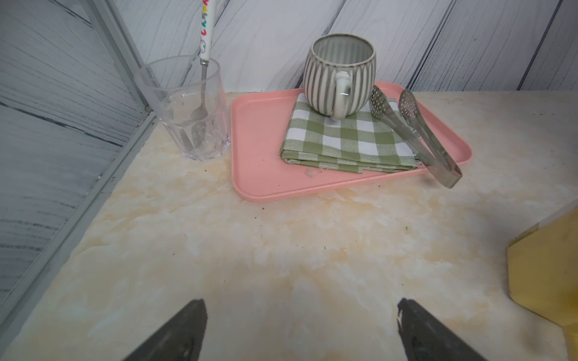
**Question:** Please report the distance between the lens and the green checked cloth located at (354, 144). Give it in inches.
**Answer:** 10.4

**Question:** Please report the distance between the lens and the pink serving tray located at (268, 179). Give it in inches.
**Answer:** 9.2

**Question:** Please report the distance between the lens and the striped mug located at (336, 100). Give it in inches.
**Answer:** 9.6

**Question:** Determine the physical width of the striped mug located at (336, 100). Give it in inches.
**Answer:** 3.6

